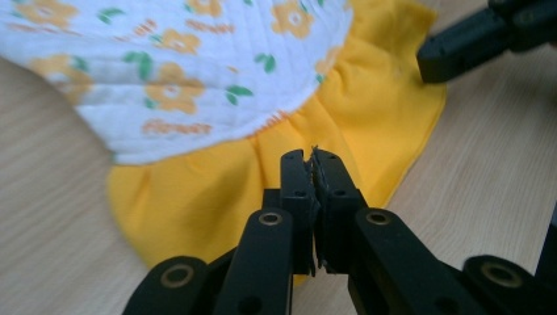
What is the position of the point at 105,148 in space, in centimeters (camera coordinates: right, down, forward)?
(-8.9, -0.5, 14.6)

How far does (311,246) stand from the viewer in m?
0.08

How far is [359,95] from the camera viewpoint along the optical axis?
0.559ft

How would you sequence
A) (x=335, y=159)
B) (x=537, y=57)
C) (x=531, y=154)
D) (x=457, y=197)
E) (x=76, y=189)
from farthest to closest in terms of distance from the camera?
(x=537, y=57)
(x=531, y=154)
(x=457, y=197)
(x=76, y=189)
(x=335, y=159)

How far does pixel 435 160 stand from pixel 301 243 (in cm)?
12.8

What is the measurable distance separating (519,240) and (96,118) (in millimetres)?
229

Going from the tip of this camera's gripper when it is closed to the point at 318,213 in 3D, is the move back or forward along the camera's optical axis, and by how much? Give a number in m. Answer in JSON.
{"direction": "back", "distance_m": 0.028}

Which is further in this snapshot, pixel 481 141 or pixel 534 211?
pixel 481 141

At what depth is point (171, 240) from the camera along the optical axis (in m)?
0.12

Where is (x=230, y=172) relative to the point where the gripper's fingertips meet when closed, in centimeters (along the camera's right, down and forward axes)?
(-3.2, 0.0, 2.1)

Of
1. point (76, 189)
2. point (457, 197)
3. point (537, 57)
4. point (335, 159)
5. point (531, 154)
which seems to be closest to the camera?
point (335, 159)

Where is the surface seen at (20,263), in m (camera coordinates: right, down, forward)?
(-0.107, 0.044, 0.118)

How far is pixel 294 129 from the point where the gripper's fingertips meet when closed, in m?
0.05

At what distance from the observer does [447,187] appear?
0.16 metres

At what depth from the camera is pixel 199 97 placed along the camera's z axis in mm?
152

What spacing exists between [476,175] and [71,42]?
23.4 centimetres

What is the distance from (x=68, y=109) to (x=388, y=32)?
0.664 feet

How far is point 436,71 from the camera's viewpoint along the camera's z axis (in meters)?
0.16

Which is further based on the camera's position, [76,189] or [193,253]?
[76,189]

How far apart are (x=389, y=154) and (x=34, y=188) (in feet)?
0.59

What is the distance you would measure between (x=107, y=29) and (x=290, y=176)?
0.507ft

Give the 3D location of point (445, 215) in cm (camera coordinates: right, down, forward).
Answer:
(9.0, 3.1, 15.3)

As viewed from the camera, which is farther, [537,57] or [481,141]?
[537,57]

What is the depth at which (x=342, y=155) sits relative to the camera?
15.5cm

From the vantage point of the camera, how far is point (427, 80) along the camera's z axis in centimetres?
16.2

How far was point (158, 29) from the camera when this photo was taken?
0.570ft

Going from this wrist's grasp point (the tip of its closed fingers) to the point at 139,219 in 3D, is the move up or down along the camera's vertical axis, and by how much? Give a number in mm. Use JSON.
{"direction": "down", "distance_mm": 19}
